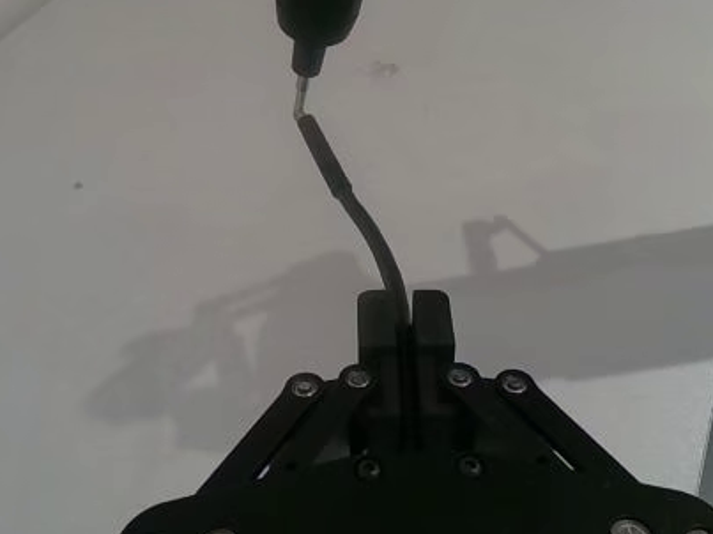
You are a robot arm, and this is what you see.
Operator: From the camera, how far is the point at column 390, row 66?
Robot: 41.9cm.
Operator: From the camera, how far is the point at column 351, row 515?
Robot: 10.7cm.
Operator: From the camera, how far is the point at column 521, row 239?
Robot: 32.0cm.
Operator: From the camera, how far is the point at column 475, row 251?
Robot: 32.1cm.
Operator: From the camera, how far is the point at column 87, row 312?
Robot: 34.1cm.
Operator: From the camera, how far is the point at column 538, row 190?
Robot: 33.7cm.
